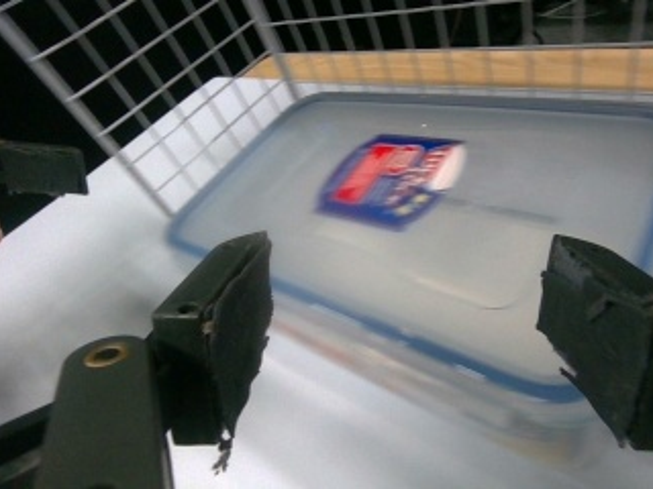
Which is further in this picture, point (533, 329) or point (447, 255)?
point (447, 255)

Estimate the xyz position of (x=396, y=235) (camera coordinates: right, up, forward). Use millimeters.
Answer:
(40, 5, 250)

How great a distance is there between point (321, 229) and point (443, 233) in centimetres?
7.8

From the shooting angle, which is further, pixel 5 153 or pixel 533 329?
pixel 5 153

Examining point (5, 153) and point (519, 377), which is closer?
point (519, 377)

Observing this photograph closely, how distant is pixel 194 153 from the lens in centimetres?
45.3

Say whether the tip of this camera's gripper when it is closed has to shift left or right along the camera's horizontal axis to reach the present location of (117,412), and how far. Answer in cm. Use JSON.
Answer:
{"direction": "left", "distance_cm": 4.5}

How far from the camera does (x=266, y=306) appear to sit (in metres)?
0.10

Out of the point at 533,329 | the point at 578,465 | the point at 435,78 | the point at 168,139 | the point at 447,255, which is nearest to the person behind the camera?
the point at 578,465

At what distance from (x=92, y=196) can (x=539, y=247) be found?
42.8 centimetres

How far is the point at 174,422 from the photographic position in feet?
0.25

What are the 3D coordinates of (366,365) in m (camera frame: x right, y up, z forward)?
(0.020, -0.060, 0.218)

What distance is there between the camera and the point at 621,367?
7.4cm

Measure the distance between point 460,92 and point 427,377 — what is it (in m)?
0.24

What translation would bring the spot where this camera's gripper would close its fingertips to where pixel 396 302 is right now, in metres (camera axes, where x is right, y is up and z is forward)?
(0.017, -0.023, 0.108)

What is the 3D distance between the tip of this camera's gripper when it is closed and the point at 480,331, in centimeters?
10.0

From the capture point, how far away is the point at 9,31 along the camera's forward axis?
24.5 cm

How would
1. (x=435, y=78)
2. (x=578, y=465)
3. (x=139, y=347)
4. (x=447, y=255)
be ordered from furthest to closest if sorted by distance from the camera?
(x=435, y=78) → (x=447, y=255) → (x=578, y=465) → (x=139, y=347)

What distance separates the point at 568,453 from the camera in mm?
159

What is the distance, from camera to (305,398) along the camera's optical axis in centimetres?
21.9

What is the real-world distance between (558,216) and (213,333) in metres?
0.20

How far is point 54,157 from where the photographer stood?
9.13 inches

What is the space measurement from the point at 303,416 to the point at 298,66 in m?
0.41

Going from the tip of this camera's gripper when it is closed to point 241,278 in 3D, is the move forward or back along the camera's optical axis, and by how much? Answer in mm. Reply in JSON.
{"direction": "back", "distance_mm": 26}

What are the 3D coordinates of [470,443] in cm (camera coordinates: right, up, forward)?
(5.9, -8.1, 17.6)

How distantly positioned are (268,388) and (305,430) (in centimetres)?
3.3

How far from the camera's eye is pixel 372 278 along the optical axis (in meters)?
0.24
